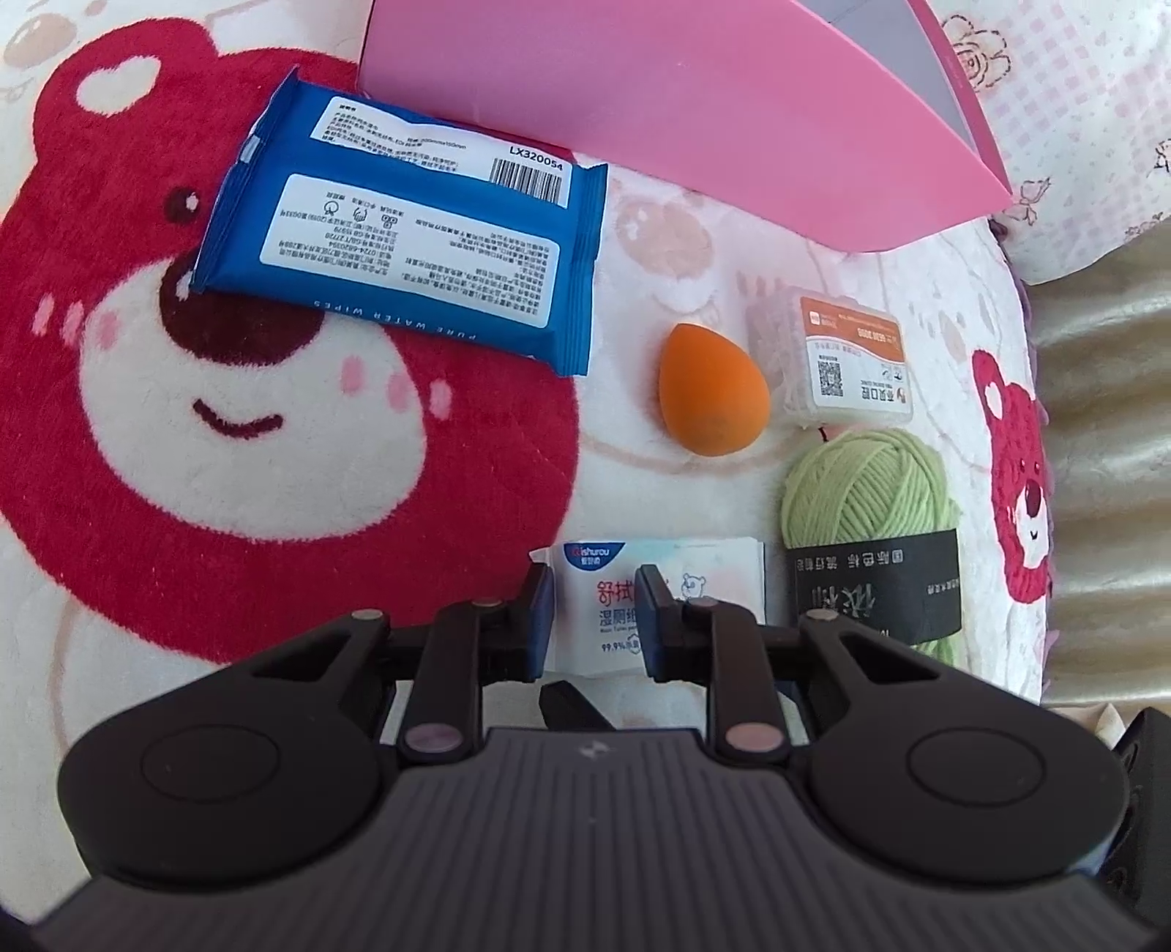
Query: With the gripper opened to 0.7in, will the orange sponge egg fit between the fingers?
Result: No.
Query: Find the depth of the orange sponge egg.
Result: 7in.
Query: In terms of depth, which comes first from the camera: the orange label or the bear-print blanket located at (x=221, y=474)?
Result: The bear-print blanket.
